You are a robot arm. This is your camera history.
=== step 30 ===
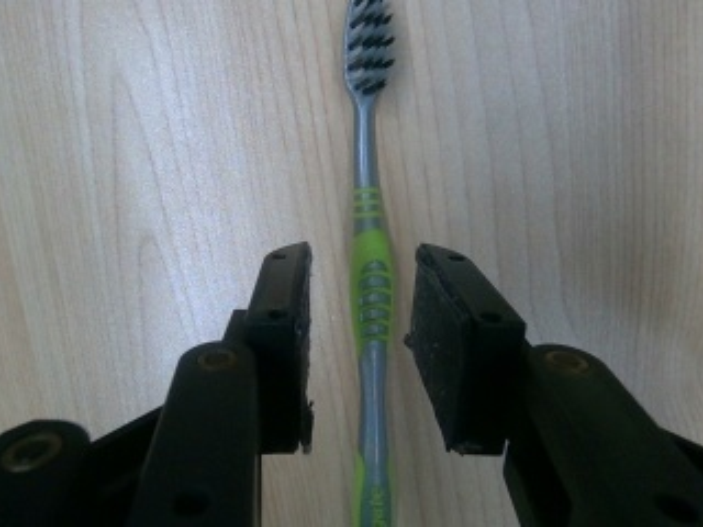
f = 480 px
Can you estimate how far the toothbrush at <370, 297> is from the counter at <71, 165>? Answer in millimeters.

102

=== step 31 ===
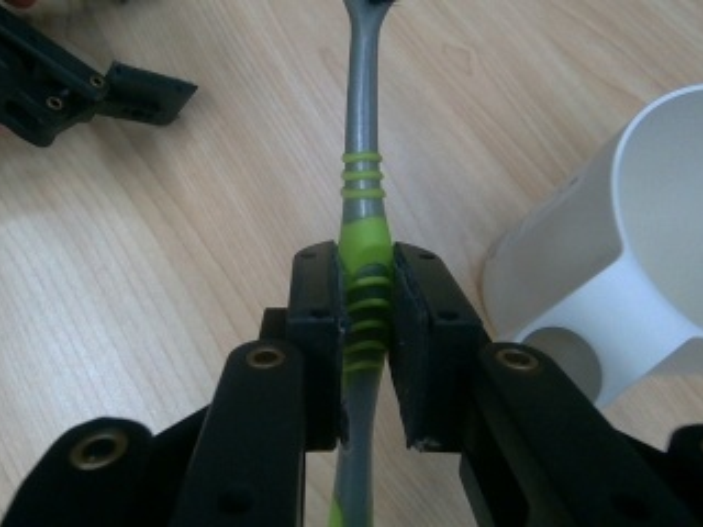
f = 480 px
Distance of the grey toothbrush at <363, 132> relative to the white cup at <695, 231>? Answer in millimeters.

142

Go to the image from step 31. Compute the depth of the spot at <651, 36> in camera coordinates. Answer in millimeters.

262

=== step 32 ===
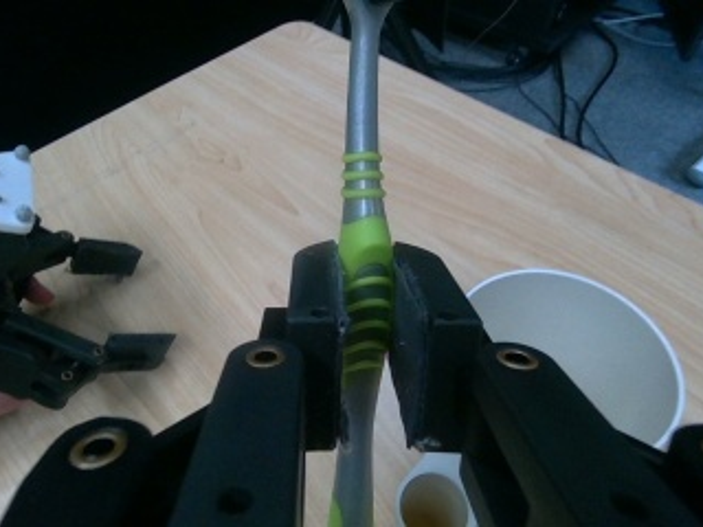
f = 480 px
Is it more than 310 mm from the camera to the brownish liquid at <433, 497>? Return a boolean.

False

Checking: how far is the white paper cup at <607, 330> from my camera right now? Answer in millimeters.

193

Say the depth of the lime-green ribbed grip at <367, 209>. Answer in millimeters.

99

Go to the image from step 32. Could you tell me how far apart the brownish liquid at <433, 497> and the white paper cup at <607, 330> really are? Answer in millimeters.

96

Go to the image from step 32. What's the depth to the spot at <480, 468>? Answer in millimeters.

76

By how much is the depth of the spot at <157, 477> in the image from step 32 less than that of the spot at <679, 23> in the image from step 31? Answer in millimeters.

207

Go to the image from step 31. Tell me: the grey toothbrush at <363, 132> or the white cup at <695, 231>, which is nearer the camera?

grey toothbrush

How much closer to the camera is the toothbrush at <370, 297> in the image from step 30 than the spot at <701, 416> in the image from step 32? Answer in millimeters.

113

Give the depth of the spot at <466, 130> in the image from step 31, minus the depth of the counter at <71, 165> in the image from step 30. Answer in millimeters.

92

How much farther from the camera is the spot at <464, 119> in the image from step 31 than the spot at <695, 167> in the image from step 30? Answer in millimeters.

88

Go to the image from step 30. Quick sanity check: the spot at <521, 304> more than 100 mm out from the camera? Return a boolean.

True

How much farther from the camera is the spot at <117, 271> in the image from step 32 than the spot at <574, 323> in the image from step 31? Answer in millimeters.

198

